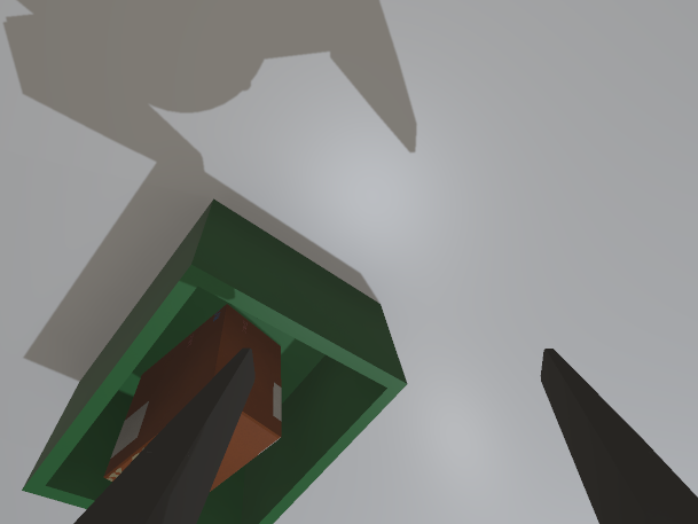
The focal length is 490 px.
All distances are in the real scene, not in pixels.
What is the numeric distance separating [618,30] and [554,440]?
28.3 cm

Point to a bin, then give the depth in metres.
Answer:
(308, 376), 0.298 metres

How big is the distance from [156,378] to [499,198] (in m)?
0.204

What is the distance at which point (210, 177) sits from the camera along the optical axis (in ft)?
0.797

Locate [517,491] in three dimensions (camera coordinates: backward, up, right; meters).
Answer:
(-0.384, -0.183, 0.135)

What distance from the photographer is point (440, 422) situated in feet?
1.108

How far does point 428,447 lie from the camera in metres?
0.347

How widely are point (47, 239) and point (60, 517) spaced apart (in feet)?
0.640

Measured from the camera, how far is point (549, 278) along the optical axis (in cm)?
29.4

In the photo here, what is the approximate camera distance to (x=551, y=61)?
9.25 inches

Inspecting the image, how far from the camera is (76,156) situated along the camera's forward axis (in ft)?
0.762

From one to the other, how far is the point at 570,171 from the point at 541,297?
0.081 m

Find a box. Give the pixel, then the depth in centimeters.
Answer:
(190, 376), 23.6 centimeters

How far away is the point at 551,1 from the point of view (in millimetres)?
223

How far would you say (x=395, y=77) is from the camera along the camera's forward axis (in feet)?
0.757

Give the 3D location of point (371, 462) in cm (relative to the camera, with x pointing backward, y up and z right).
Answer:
(-34.7, -14.0, 1.7)
